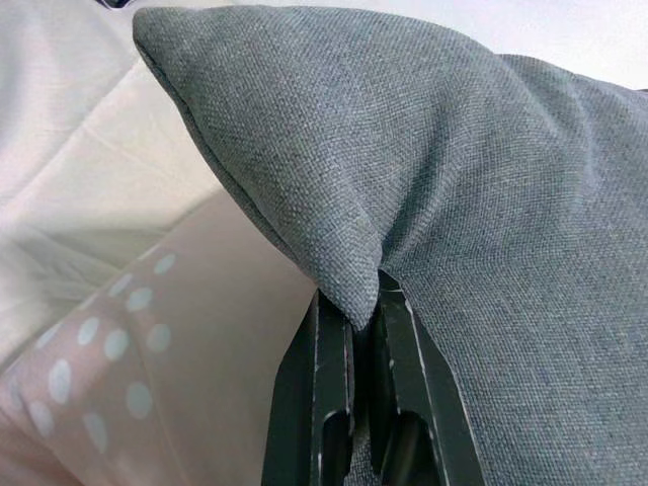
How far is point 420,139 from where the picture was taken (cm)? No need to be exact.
~10 cm
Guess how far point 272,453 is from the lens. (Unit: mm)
~61 mm
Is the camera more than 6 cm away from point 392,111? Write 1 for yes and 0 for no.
1
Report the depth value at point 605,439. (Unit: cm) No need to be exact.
~9 cm
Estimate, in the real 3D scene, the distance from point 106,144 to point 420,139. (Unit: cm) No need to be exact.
~39 cm
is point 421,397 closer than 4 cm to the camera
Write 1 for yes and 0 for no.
0
